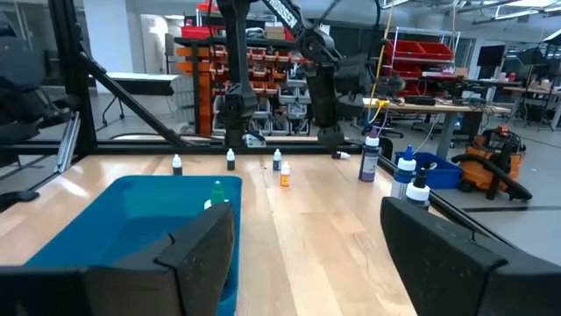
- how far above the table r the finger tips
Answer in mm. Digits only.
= 191
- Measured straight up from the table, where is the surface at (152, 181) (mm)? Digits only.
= 60
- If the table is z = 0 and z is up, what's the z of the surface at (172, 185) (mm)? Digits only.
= 53
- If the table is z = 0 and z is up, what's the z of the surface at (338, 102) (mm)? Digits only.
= 167
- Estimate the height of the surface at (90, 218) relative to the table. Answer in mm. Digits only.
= 51
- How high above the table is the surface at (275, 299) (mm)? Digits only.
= 0
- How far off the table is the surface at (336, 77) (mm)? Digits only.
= 218
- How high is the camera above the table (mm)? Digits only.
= 243
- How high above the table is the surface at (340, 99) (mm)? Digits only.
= 172
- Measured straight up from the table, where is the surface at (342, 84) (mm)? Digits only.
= 207
